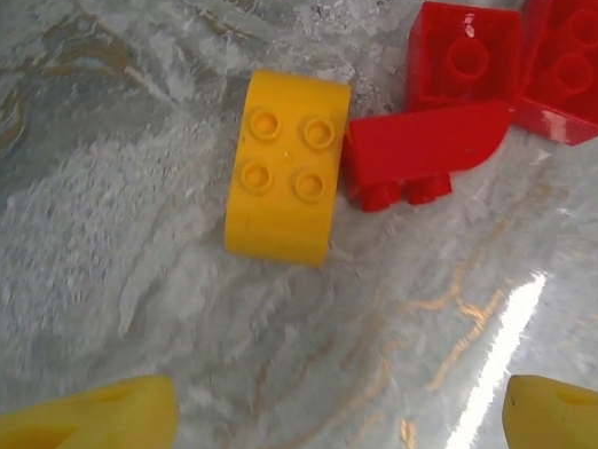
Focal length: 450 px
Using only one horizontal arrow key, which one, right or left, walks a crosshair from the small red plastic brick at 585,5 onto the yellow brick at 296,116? Left.
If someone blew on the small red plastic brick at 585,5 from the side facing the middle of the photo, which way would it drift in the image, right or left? Right.
